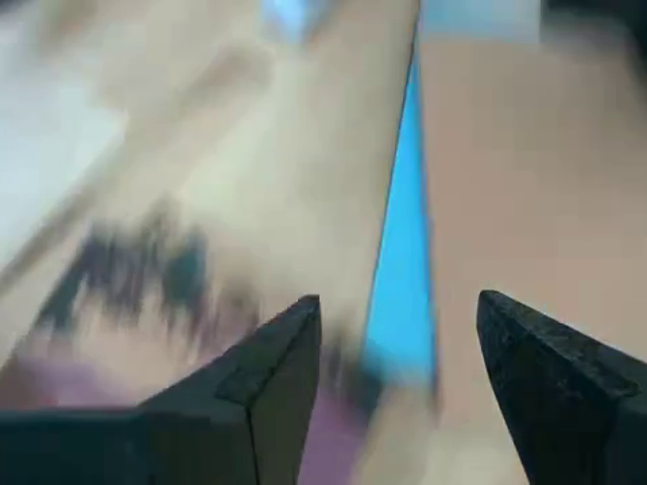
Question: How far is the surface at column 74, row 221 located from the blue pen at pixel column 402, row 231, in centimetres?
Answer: Roughly 16.7cm in a straight line.

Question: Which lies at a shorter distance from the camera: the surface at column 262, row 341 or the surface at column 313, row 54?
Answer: The surface at column 262, row 341 sits closer.

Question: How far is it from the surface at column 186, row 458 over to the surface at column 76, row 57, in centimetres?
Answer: It comes to 26.7cm.

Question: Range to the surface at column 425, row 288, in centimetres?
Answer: It's about 23.0cm away.

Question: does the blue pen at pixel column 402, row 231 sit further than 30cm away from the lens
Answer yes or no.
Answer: No

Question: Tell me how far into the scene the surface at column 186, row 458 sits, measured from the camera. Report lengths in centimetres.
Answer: Depth: 4.1cm.

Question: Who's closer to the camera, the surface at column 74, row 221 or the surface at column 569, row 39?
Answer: It's the surface at column 74, row 221.

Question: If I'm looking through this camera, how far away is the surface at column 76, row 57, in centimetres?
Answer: It's 24.7cm away.

